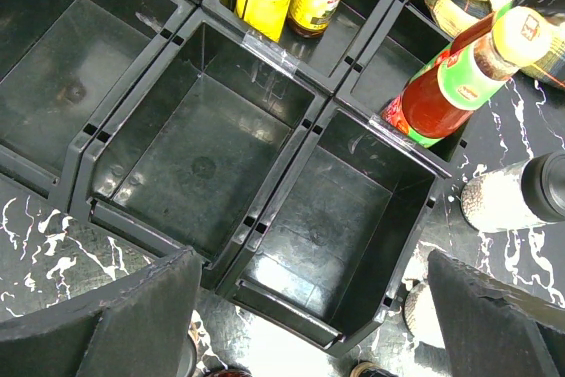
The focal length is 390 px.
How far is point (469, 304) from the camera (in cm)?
11.0
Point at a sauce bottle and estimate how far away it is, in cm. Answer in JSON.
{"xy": [441, 97], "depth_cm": 28.0}
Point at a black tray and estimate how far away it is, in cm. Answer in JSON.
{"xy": [318, 269], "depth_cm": 36.5}
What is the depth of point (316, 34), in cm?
39.0
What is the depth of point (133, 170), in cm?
33.0
